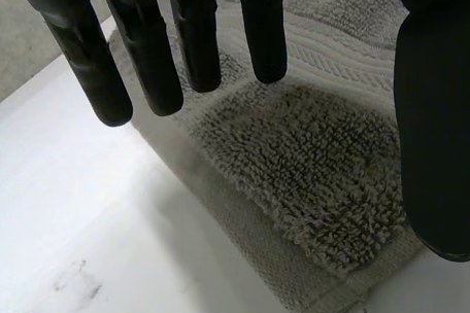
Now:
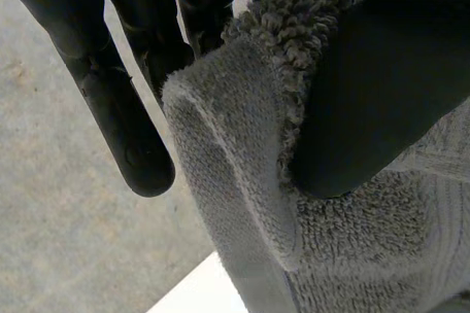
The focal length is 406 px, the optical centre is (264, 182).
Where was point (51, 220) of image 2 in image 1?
out of view
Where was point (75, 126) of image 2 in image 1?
out of view
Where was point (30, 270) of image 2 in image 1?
out of view
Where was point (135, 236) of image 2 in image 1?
out of view
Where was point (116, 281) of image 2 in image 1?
out of view
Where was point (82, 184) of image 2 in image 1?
out of view
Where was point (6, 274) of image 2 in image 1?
out of view
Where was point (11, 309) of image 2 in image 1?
out of view
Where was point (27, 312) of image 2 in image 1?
out of view
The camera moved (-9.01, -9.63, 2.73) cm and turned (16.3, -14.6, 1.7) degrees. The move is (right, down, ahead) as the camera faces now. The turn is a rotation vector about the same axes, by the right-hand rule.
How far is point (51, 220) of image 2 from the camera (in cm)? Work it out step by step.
Match in image 1: out of view, so can't triangulate
Depth by eye ≈ 61.9 cm
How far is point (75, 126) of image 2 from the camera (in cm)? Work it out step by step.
Match in image 1: out of view, so can't triangulate
Depth by eye ≈ 61.9 cm
